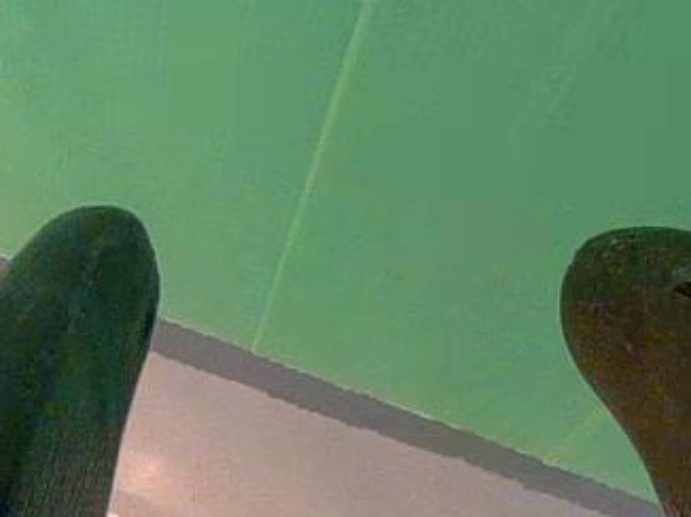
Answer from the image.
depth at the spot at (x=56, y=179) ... 251 millimetres.
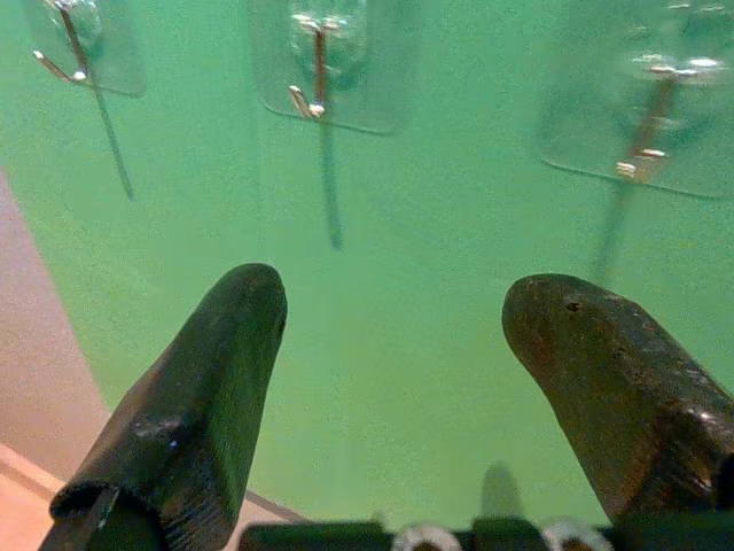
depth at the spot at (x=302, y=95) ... 168 millimetres.
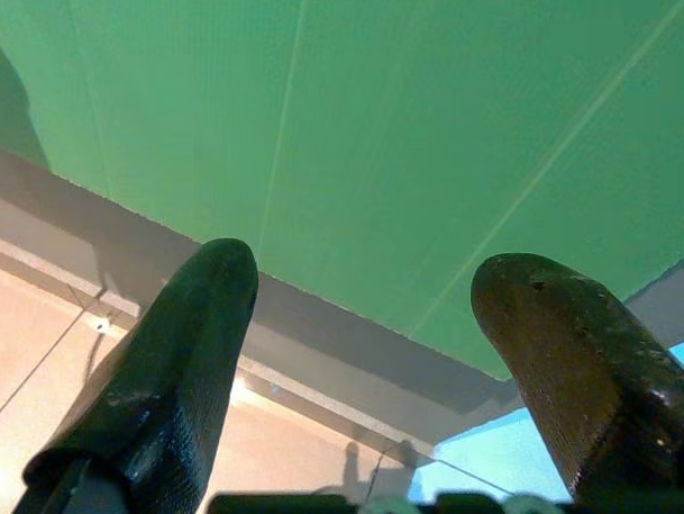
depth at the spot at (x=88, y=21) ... 212 millimetres.
